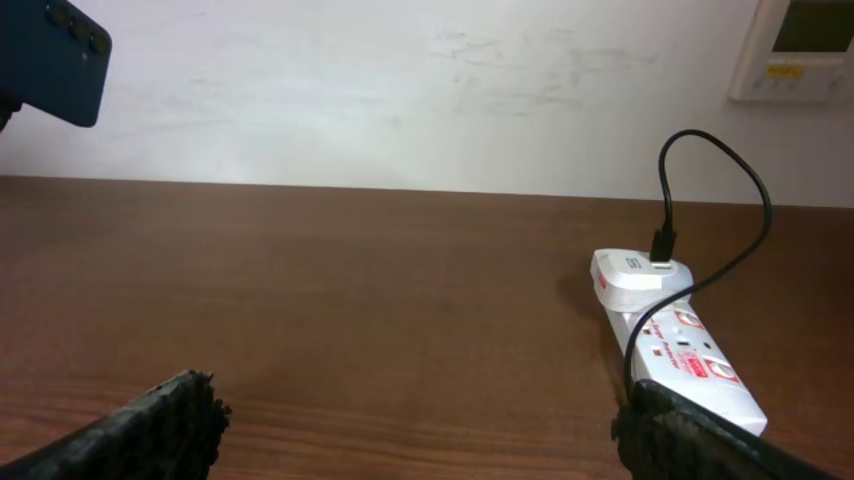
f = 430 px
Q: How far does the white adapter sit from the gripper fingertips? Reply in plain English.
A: The separation between the fingertips and the white adapter measures 11.0 inches.
